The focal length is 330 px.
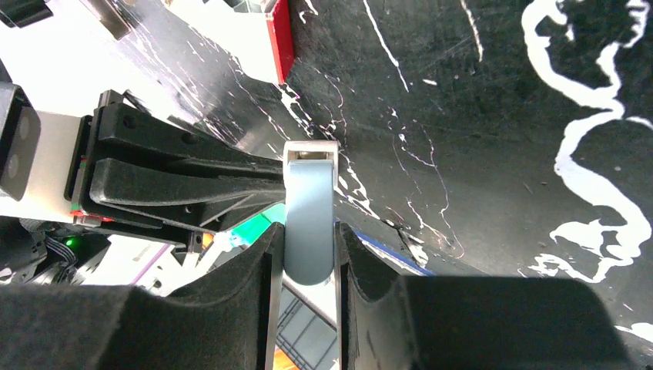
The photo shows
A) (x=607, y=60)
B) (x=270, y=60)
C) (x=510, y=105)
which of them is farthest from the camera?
(x=270, y=60)

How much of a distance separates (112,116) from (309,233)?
0.123 meters

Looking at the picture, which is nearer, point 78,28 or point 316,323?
point 78,28

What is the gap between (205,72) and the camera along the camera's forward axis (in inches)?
9.07

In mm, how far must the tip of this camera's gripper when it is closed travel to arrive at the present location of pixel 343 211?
155

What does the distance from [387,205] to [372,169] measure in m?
0.037

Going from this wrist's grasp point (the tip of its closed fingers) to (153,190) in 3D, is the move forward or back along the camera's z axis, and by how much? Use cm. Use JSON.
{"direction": "forward", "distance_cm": 3.2}

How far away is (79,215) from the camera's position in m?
0.170

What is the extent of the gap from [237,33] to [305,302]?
266.4 cm

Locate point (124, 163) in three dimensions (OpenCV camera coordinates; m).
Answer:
(-0.105, -0.013, 0.172)

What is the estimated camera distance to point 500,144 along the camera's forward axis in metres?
0.101

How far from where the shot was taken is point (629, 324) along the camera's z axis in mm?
134

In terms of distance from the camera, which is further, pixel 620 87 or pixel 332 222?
pixel 332 222

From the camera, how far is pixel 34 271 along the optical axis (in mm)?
218

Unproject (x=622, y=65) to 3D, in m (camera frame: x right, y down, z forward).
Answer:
(0.056, -0.024, 0.063)

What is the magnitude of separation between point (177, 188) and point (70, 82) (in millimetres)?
584

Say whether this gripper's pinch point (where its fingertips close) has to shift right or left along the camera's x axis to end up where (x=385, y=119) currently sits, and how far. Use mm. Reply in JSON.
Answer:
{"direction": "right", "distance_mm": 31}

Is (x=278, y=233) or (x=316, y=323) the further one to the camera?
(x=316, y=323)

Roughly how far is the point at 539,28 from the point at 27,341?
9.2 cm

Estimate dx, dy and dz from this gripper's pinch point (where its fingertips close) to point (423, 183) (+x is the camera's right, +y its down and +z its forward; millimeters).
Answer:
(52, -20, 4)

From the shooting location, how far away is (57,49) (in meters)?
0.563

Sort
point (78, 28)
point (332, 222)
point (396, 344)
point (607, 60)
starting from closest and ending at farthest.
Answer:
point (396, 344) → point (607, 60) → point (332, 222) → point (78, 28)

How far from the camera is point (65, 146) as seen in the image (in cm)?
17.3

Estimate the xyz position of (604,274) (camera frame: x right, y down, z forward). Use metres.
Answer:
(0.100, 0.031, 0.118)

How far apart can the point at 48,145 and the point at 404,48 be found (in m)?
0.179

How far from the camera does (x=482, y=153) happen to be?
0.360 feet

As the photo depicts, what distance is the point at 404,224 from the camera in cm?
21.5
